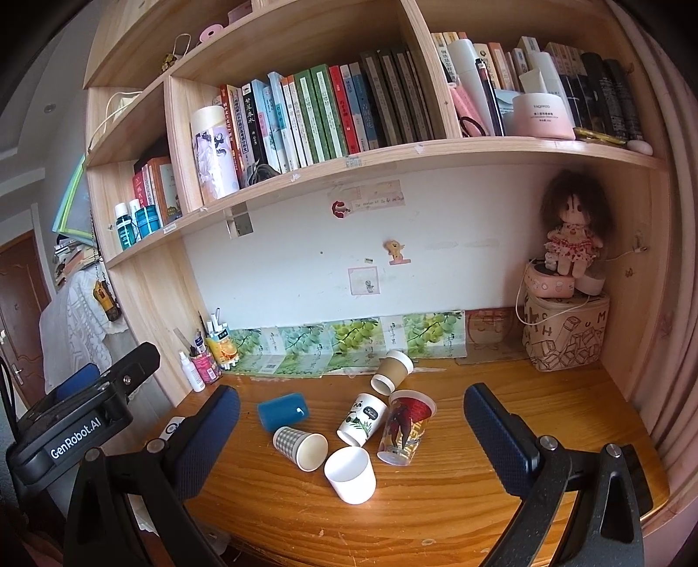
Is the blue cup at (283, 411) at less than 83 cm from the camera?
Yes.
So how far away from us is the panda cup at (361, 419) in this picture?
43.5 cm.
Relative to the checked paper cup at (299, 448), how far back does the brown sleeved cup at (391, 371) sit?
16.0 cm.
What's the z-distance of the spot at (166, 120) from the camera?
27.5 cm.
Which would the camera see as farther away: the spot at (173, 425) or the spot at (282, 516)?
The spot at (173, 425).
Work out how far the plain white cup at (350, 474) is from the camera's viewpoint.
31.4 cm.
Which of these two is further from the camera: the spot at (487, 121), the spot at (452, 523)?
The spot at (452, 523).
